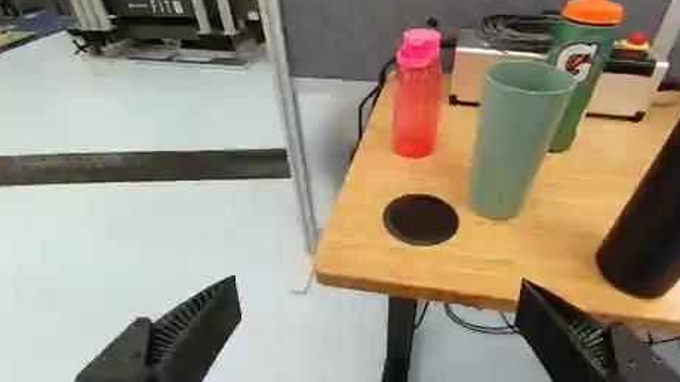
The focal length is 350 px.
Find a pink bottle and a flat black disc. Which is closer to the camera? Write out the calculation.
Pink bottle: at (415, 92), depth ≈ 47.8 cm
Flat black disc: at (422, 221), depth ≈ 43.3 cm
Compare the depths: 43.3 < 47.8
Closer to the camera: flat black disc
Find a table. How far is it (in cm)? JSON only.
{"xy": [362, 230], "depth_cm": 42.6}
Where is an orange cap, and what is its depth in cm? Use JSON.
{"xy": [593, 9], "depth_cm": 43.8}
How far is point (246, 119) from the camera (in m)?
2.09
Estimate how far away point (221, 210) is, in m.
1.48
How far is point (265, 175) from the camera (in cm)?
166.3
